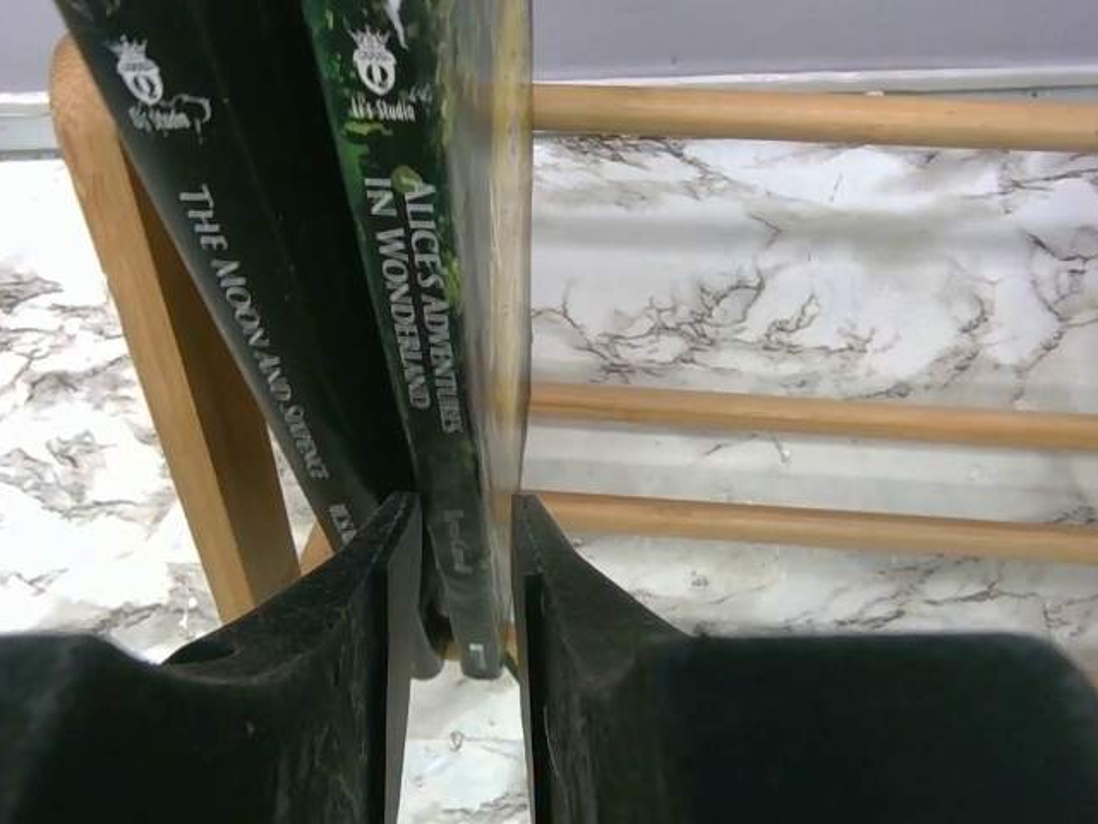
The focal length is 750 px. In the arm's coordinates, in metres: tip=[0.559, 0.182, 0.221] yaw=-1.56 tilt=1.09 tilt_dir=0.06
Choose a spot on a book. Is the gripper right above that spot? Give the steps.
Book: at (422, 59)
Going straight down, the gripper lands at: (461, 508)
Gap right in the image ≈ 0.006 m, ignoring height (the point only appears left of the landing spot because of the viewpoint)
Gap up in the image ≈ 0.039 m
Image right, in the arm's axes = (cos(yaw), sin(yaw)) = (cos(-1.56), sin(-1.56)) = (0.011, -1.000)
Image up, in the arm's axes = (-sin(yaw), cos(yaw)) = (1.000, 0.011)
Move = gap right * image right + gap up * image up = 0.006 * (0.011, -1.000) + 0.039 * (1.000, 0.011) = (0.039, -0.006) m
Goal = tip + move = (0.559, 0.182) + (0.039, -0.006) = (0.598, 0.176) m
Length of the move = sqrt(0.039^2 + (-0.006)^2) = 0.039 m
Lined up (within 0.02 m)? 0.039 >= 0.02, so no
